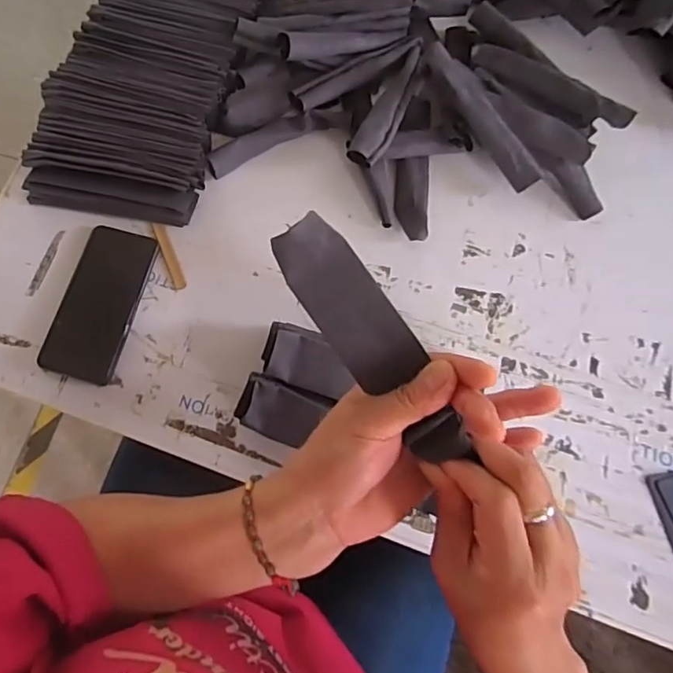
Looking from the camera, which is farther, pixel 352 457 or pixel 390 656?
pixel 390 656

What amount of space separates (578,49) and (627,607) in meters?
0.612

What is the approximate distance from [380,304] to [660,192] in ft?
1.621

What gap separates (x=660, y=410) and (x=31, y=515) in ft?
1.901

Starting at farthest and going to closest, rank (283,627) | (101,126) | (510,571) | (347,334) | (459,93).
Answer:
(459,93) → (101,126) → (283,627) → (347,334) → (510,571)

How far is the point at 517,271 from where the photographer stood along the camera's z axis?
625mm

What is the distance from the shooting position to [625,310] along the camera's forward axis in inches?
25.31

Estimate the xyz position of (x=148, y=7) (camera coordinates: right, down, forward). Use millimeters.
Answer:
(-229, -404, 566)

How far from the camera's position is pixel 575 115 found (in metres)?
0.642

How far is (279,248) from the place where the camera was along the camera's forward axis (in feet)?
1.041

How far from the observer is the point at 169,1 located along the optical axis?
1.878 ft

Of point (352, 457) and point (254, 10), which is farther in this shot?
point (254, 10)

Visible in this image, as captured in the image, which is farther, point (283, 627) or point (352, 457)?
point (283, 627)

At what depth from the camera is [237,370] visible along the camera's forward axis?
1.806ft

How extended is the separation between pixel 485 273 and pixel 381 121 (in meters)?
0.201

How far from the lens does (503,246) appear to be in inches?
24.81

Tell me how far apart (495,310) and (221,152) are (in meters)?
0.343

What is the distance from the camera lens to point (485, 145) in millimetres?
604

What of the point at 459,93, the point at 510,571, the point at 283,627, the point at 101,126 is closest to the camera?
the point at 510,571

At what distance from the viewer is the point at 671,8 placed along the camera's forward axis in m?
0.627

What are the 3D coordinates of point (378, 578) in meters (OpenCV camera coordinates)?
(0.031, 0.242, 0.621)

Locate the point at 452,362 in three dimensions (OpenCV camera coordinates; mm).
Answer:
(59, 10, 322)

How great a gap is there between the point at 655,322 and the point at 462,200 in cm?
22.9
